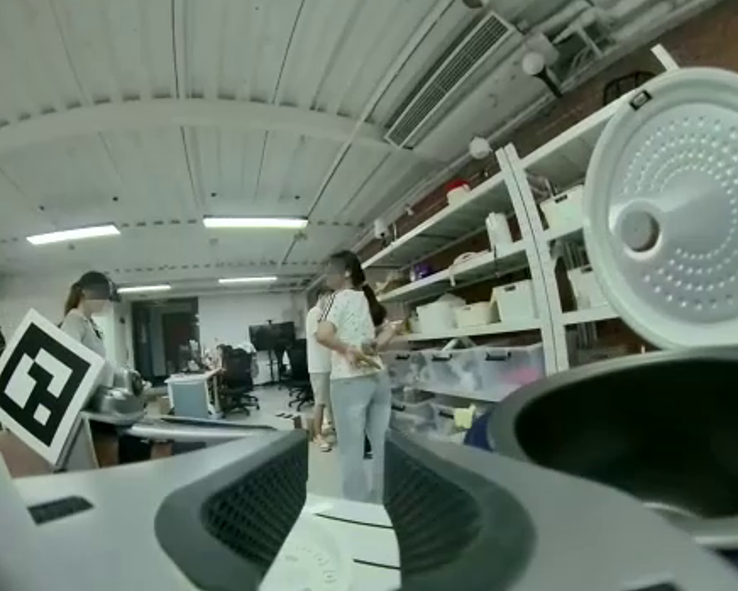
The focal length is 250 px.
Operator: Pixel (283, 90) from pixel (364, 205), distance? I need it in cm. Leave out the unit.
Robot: 208.1
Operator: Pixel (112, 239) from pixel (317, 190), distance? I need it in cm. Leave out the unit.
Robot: 306.7
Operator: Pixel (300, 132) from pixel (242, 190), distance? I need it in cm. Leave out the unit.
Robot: 122.0
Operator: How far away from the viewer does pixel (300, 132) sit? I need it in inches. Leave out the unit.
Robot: 70.1
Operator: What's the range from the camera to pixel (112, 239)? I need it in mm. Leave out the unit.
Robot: 2596
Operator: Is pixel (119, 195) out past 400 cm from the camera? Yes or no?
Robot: no
